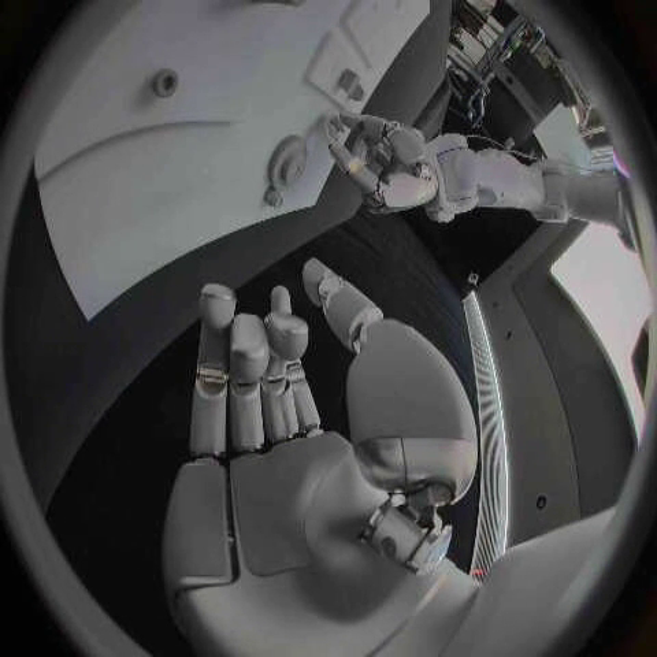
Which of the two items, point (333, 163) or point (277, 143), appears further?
point (333, 163)

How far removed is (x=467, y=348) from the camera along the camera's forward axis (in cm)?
185.6

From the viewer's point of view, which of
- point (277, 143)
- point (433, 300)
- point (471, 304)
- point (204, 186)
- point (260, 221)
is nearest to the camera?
point (204, 186)

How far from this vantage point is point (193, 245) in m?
0.156

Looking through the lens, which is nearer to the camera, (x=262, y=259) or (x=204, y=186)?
(x=204, y=186)

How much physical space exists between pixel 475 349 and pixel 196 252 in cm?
267.4

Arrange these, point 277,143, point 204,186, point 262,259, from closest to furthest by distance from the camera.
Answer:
point 204,186 → point 277,143 → point 262,259

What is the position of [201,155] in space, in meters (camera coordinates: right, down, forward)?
(-0.096, -0.109, 0.100)

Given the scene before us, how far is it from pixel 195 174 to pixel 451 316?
236.3cm

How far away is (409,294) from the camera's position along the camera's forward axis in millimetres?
1501

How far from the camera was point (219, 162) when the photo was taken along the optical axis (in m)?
0.120

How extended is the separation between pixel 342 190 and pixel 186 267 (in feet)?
1.321

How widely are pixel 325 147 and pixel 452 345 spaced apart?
1973 mm

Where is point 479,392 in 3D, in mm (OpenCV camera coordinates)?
(1703, 559, 1540)

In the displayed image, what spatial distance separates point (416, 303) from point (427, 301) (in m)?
0.238

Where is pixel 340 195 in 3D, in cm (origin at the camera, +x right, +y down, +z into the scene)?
(4.2, -28.1, 43.5)

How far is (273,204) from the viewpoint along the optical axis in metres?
0.208

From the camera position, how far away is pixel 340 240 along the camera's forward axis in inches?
50.55

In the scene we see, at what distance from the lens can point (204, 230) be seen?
158mm

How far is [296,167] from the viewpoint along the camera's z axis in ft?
0.619

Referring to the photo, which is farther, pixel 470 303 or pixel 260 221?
pixel 470 303

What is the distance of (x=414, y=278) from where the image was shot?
65.52 inches

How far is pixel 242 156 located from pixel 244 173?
0.017m
